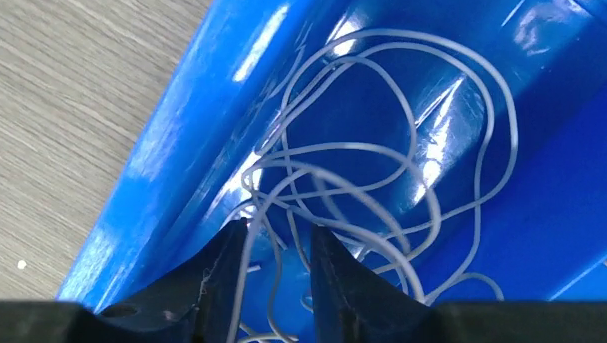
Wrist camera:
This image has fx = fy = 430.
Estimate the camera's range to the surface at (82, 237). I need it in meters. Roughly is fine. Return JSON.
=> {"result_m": 0.19}
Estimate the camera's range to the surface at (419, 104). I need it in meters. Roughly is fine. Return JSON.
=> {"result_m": 0.14}
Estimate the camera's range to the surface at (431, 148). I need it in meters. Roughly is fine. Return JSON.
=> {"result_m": 0.15}
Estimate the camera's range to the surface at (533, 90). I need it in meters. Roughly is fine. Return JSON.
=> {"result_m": 0.14}
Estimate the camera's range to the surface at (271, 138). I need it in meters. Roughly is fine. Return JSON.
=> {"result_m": 0.15}
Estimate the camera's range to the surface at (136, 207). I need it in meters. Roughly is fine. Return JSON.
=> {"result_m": 0.08}
